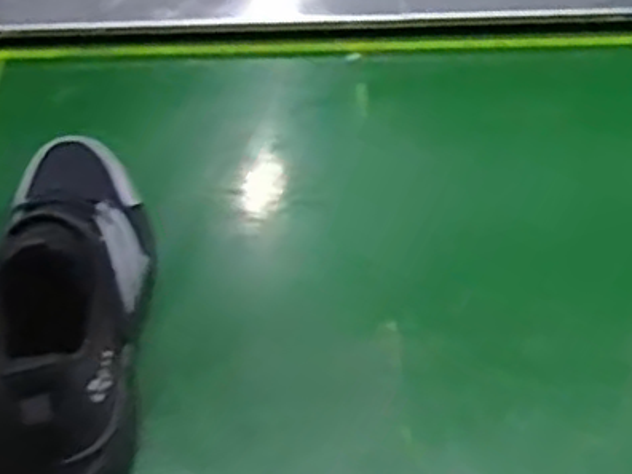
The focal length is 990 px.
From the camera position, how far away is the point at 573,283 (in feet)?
2.464

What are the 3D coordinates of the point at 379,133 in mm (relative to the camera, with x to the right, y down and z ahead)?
(52, -87, 846)

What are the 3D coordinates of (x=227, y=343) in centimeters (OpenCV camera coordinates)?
(-6.2, 7.4, 68.6)

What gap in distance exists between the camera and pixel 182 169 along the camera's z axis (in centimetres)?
85.3

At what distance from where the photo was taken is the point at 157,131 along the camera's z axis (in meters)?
0.877

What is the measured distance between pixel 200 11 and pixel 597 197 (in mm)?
403

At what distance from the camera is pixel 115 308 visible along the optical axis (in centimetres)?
59.4

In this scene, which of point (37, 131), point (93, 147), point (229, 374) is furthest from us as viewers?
point (37, 131)

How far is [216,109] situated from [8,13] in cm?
23.5

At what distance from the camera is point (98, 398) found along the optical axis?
56.9cm

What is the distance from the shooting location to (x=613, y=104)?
0.890 meters

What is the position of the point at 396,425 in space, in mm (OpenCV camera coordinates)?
(50, 120, 645)

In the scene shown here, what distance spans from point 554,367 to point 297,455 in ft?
0.625

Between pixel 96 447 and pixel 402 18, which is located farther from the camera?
pixel 402 18

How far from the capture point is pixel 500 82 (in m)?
0.897

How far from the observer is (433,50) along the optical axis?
92.5cm

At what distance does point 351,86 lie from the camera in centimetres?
88.4

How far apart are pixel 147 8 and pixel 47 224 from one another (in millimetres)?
410

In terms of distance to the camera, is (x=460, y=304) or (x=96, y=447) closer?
(x=96, y=447)

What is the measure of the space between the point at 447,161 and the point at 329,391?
25.3 centimetres

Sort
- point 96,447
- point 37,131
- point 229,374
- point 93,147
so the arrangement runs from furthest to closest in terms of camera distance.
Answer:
point 37,131 → point 93,147 → point 229,374 → point 96,447

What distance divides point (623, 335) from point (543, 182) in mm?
156
